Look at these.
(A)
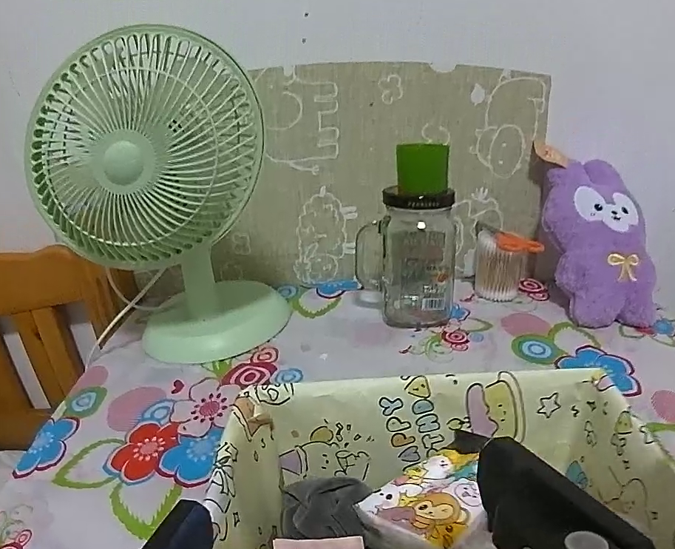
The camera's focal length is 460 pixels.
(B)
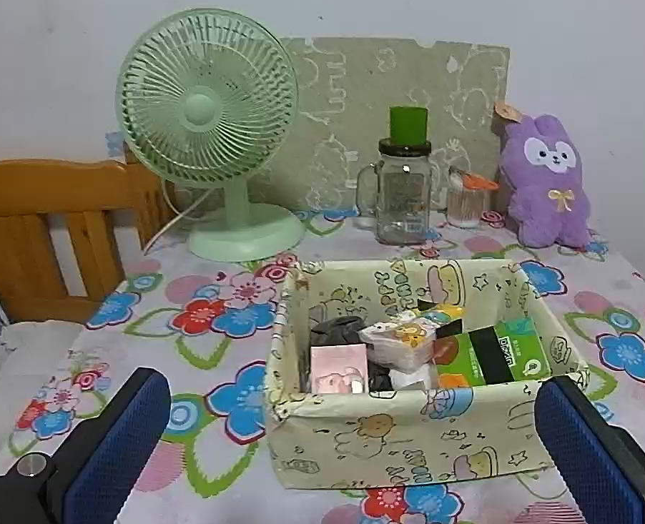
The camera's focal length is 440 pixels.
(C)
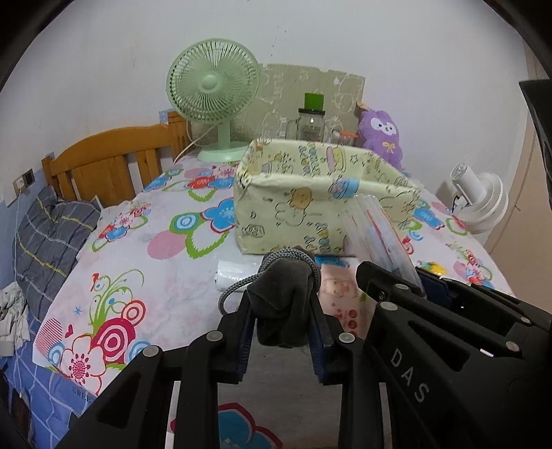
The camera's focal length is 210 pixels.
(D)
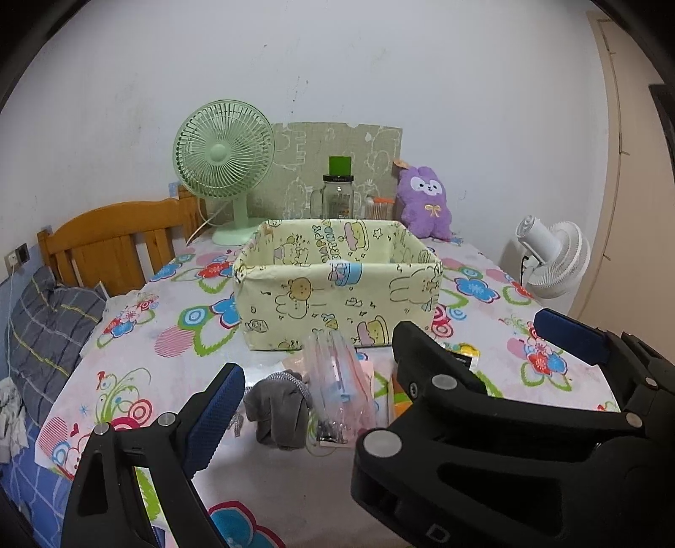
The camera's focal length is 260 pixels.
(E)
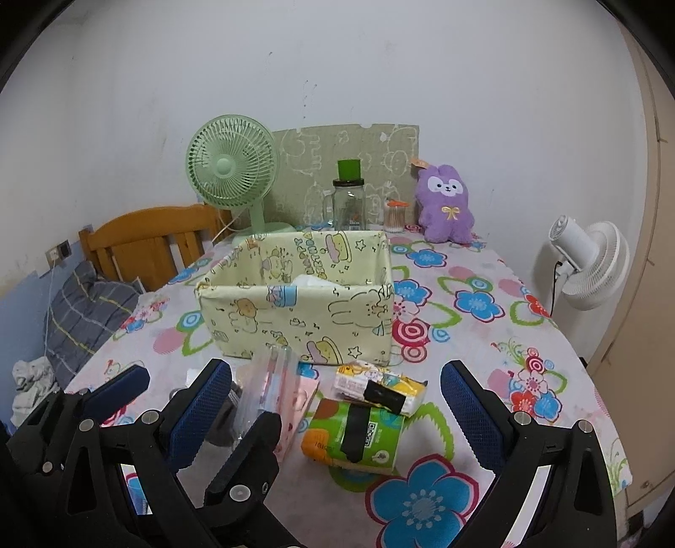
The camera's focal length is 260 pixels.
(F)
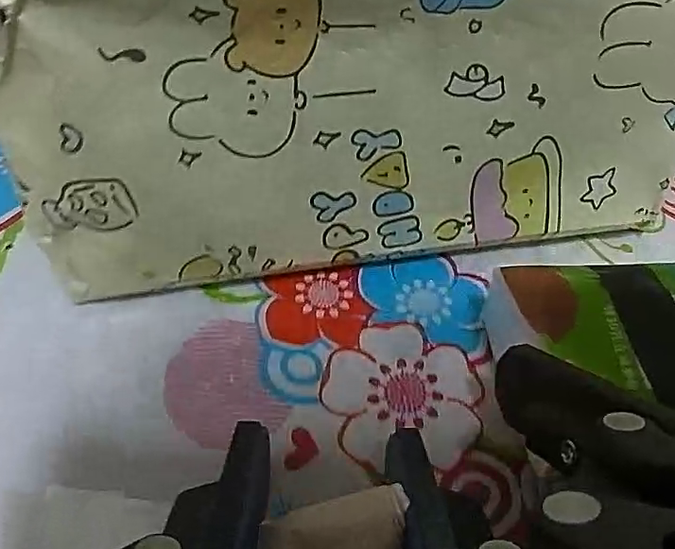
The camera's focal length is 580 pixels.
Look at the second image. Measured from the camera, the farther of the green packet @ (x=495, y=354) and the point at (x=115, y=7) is the point at (x=115, y=7).
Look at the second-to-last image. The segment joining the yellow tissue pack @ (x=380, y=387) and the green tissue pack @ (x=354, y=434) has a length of 4.2cm.
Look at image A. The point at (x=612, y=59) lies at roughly 48.3cm from the camera.
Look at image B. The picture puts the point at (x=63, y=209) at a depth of 72.6cm.
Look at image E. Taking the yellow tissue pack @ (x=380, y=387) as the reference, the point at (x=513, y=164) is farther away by 36.6cm.
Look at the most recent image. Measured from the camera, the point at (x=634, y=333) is 12.7cm away.
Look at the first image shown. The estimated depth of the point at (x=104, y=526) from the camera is 24.7cm.
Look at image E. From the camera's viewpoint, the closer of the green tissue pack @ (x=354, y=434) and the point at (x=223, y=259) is the green tissue pack @ (x=354, y=434).
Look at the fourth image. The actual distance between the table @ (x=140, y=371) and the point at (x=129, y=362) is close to 2.9cm.
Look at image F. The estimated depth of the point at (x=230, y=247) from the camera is 14.6cm.
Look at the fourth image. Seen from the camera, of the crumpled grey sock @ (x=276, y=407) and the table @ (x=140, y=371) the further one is the table.
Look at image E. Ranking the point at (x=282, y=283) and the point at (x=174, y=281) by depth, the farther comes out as the point at (x=174, y=281).
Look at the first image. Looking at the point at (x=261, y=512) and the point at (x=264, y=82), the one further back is the point at (x=264, y=82).
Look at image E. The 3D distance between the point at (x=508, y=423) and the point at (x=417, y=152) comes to 69.5cm.
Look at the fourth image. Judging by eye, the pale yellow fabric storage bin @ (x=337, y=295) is 23.2cm from the camera.
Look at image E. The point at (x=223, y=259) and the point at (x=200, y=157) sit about 33.0cm from each other.
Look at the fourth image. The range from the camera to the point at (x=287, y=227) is 34.1cm.
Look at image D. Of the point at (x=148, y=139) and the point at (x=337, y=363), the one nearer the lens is the point at (x=337, y=363).
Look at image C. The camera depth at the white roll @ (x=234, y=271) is 19.9cm.
